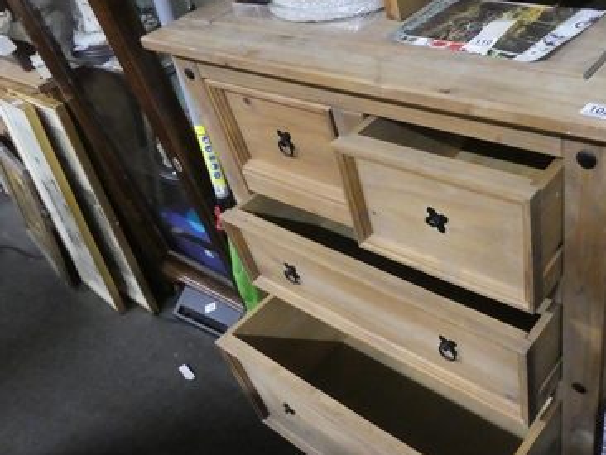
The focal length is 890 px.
need distance the pine chest of drawers at pixel (437, 250) to the wooden leg at pixel (583, 313)
25 centimeters
Depth to the pine chest of drawers at pixel (437, 250), please.
137 centimeters
Which is the closer of the two, the open wooden drawer at pixel (398, 435) or the magazine at pixel (495, 27)?
the magazine
